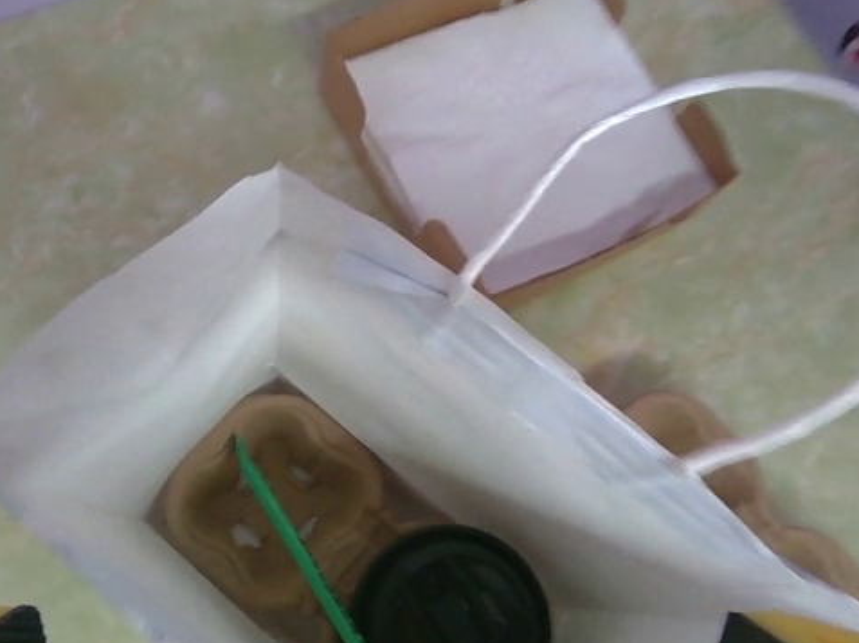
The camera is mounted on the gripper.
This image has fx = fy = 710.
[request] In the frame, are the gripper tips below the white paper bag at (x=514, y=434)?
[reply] yes
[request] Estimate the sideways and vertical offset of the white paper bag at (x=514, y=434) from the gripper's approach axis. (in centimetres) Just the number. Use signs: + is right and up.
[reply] (4.6, -6.4)
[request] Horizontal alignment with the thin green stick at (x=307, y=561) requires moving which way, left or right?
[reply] left
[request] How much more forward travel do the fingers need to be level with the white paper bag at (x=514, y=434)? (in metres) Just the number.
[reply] 0.137
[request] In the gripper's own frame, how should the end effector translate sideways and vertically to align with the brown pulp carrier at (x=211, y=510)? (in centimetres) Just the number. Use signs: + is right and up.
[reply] (-9.5, -18.7)
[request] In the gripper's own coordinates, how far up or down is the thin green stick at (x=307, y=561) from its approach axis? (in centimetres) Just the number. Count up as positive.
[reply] -16.2
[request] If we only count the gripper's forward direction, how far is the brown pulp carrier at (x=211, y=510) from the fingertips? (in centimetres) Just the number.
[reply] 24.2
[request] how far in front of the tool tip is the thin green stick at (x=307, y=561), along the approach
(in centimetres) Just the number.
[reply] 17.7
